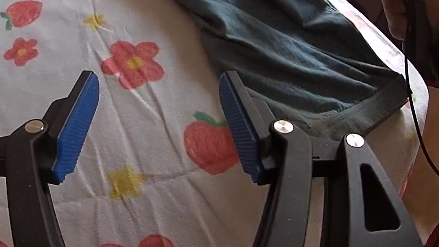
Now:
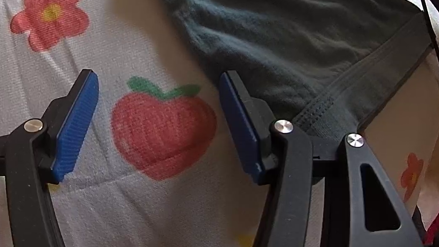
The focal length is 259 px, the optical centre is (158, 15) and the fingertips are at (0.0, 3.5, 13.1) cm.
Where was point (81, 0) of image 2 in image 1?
[156, 56]
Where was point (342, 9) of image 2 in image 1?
[333, 76]
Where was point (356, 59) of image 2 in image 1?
[341, 109]
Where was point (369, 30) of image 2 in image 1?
[353, 90]
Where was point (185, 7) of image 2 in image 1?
[227, 68]
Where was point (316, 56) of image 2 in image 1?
[312, 106]
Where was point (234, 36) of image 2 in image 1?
[259, 92]
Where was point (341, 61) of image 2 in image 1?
[330, 110]
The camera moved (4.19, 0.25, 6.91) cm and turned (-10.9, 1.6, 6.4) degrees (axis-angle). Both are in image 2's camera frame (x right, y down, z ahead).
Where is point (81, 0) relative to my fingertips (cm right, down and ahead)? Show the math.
In image 1: (156, 56)
Lens distortion: small
Without the rotation = (156, 56) rotated by (10.9, -1.6, -6.4) degrees = (151, 7)
Disparity in x = 151 − 81 = 70 px
Pixels from centre = 151 − 158 = -7 px
Depth = (focal length × move right − pixels from centre × move ahead) ÷ disparity = (259 × 4.19 − (-7) × 6.91) ÷ 70 = (1085.21 − (-48.37)) ÷ 70 = 1133.58 ÷ 70 = 16.2 cm
Right of the camera ≈ -5.0 cm
Down from the camera ≈ -0.9 cm
Offset = (right, down, depth) − fingertips = (-5.0, -0.9, 16.2) − (0.0, 3.5, 13.1) = (-5.0, -4.4, 3.1) cm
Between the fingers? no
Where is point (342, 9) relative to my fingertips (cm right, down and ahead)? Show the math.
In image 1: (333, 76)
Lens distortion: too large to triangulate
Estimated depth ≈ 14.1 cm
Right of the camera ≈ 12.3 cm
Down from the camera ≈ -0.4 cm
Offset = (right, down, depth) − fingertips = (12.3, -0.4, 14.1) − (0.0, 3.5, 13.1) = (12.3, -3.9, 1.0) cm
Between the fingers? no
